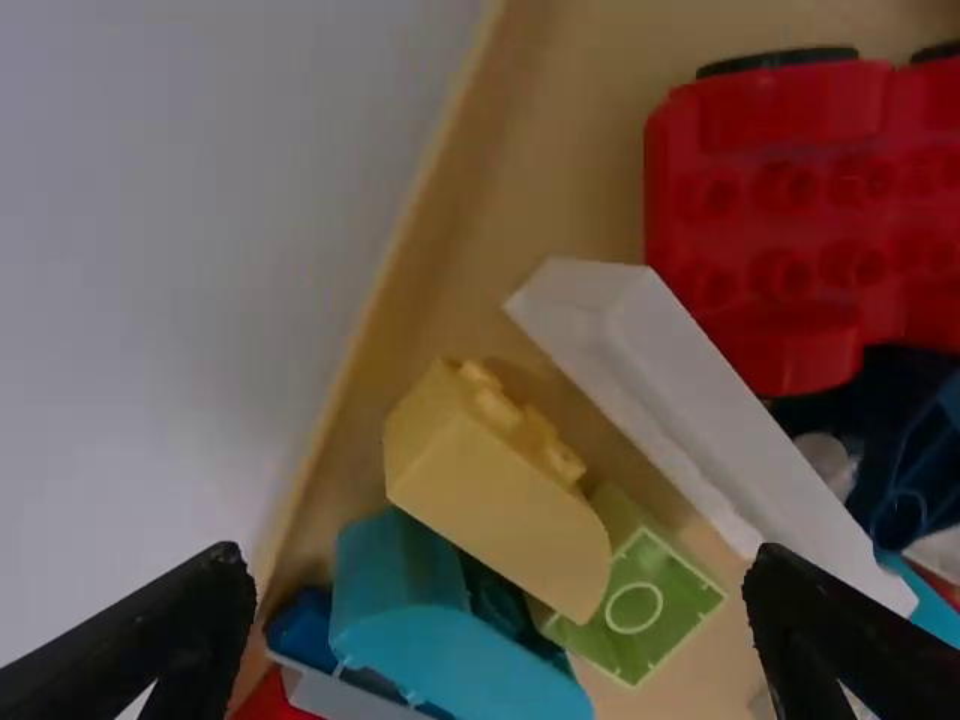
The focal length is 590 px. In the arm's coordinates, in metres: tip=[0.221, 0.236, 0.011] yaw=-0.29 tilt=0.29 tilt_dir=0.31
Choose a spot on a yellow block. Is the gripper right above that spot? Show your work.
Yellow block: pixel (495, 495)
Going straight down, the gripper lands at: (483, 546)
Gap right in the picture ≈ 0.003 m
Gap up in the picture ≈ 0.009 m
Picture right, in the arm's axes = (cos(yaw), sin(yaw)) = (cos(-0.29), sin(-0.29)) = (0.958, -0.286)
Picture up, in the arm's axes = (-sin(yaw), cos(yaw)) = (0.286, 0.958)
Move = gap right × picture right + gap up × picture up = 0.003 × (0.958, -0.286) + 0.009 × (0.286, 0.958) = (0.005, 0.008) m
New position = tip + move = (0.221, 0.236) + (0.005, 0.008) = (0.226, 0.244) m
Length of the move = √(0.005² + 0.008²) = 0.009 m
Lined up (within 0.02 m)? 0.009 < 0.02, so yes
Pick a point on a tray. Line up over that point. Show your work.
Tray: pixel (572, 167)
Going straight down, the gripper lands at: (483, 546)
Gap right in the picture ≈ 0.026 m
Gap up in the picture ≈ 0.064 m
Picture right, in the arm's axes = (cos(yaw), sin(yaw)) = (cos(-0.29), sin(-0.29)) = (0.958, -0.286)
Picture up, in the arm's axes = (-sin(yaw), cos(yaw)) = (0.286, 0.958)
Move = gap right × picture right + gap up × picture up = 0.026 × (0.958, -0.286) + 0.064 × (0.286, 0.958) = (0.043, 0.054) m
New position = tip + move = (0.221, 0.236) + (0.043, 0.054) = (0.264, 0.290) m
Length of the move = √(0.043² + 0.054²) = 0.069 m
Already lined up (within 0.02 m)? 0.069 ≥ 0.02, so no
